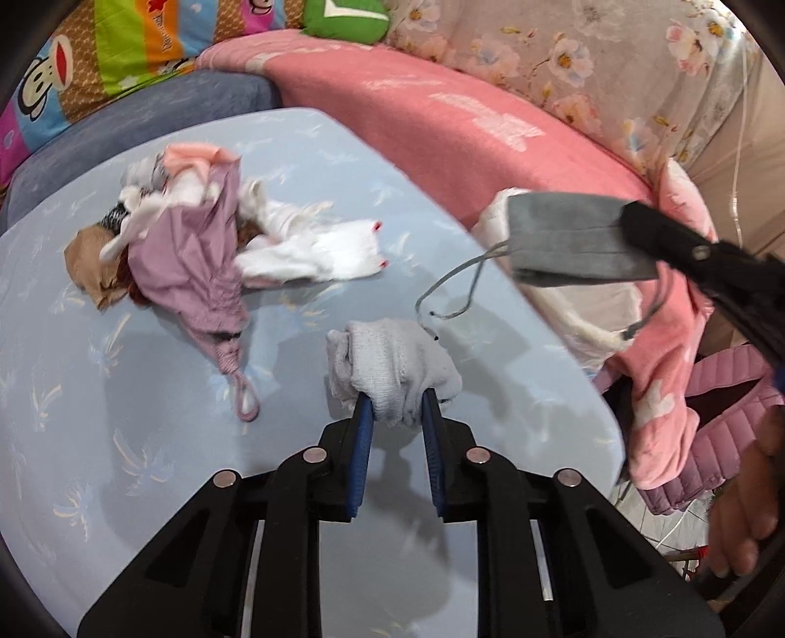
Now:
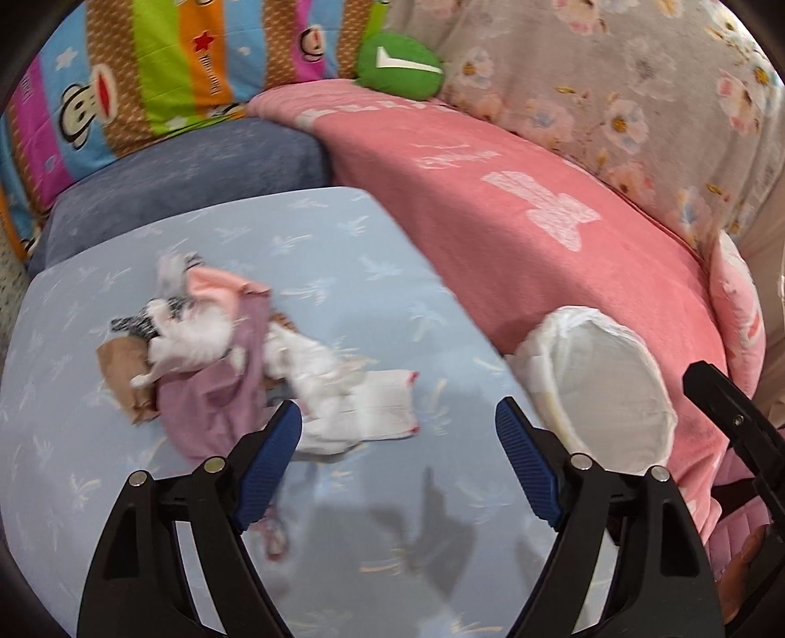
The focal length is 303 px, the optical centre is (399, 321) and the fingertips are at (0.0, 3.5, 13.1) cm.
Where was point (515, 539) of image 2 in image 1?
[505, 378]
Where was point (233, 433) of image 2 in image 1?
[207, 250]
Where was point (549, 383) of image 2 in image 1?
[507, 239]
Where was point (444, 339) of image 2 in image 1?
[403, 205]
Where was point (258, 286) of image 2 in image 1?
[229, 155]
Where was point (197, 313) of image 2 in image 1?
[170, 187]
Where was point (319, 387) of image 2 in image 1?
[289, 224]
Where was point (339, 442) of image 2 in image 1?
[310, 265]
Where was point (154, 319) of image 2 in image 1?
[125, 202]
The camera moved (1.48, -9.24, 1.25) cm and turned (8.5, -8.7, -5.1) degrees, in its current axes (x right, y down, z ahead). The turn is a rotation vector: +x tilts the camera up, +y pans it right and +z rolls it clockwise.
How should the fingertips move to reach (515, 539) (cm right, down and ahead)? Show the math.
Same point in image 1: (505, 378)
Lens distortion: too large to triangulate
Depth by eye ≈ 18.6 cm
Right of the camera ≈ 9.5 cm
Down from the camera ≈ 17.8 cm
From the fingertips = (right, down, depth) - fingertips = (9.5, 17.8, 18.6) - (0.0, 3.5, 13.1) = (9.5, 14.3, 5.5) cm
Would closing now pinch that exact spot? no
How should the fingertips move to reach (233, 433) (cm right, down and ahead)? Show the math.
Same point in image 1: (207, 250)
Lens distortion: too large to triangulate
Depth by eye ≈ 14.9 cm
Right of the camera ≈ -9.7 cm
Down from the camera ≈ 6.6 cm
From the fingertips = (right, down, depth) - fingertips = (-9.7, 6.6, 14.9) - (0.0, 3.5, 13.1) = (-9.7, 3.1, 1.8) cm
Would closing now pinch that exact spot? no
